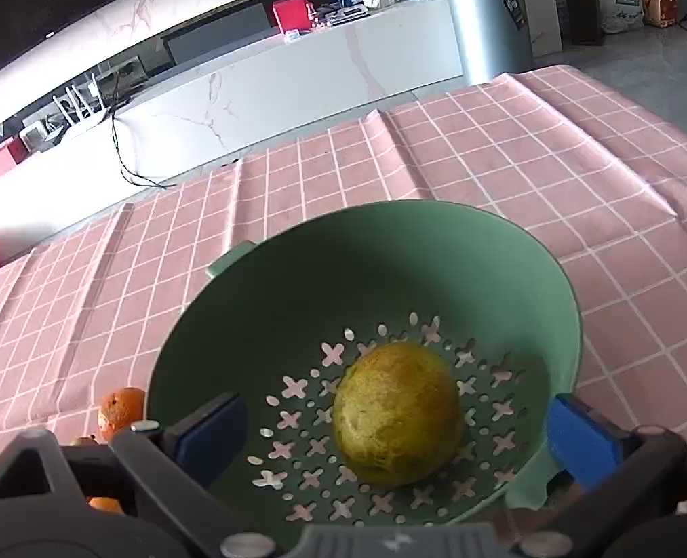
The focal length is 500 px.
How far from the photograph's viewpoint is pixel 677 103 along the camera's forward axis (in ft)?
3.93

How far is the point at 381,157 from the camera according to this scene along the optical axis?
50.4cm

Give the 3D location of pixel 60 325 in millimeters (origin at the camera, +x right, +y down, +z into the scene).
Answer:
(-295, 47, 467)

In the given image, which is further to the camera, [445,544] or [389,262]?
[389,262]

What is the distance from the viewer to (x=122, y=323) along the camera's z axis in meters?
0.43

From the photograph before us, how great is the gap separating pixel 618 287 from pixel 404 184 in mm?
219

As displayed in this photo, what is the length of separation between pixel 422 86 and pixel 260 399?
5.426 feet

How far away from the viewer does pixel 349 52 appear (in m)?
1.62

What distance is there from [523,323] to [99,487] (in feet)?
0.70

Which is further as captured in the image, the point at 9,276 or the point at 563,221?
the point at 9,276

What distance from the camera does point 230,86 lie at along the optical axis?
1639 millimetres

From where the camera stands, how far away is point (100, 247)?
1.848 ft

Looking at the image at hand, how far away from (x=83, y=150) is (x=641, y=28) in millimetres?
2306

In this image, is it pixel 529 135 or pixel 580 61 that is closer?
pixel 529 135

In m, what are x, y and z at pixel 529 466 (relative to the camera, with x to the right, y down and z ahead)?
(0.057, 0.059, 0.143)

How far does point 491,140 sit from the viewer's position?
1.536 feet

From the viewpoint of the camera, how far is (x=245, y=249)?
0.29m

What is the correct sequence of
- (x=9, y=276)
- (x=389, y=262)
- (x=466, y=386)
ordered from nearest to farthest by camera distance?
1. (x=466, y=386)
2. (x=389, y=262)
3. (x=9, y=276)

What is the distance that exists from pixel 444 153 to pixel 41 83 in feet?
6.38

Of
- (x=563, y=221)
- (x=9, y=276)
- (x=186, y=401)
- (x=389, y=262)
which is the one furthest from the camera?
(x=9, y=276)

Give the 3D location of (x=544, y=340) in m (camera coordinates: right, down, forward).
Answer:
(0.093, 0.029, 0.223)

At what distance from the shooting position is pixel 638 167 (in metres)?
0.37

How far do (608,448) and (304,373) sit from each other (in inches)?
9.19
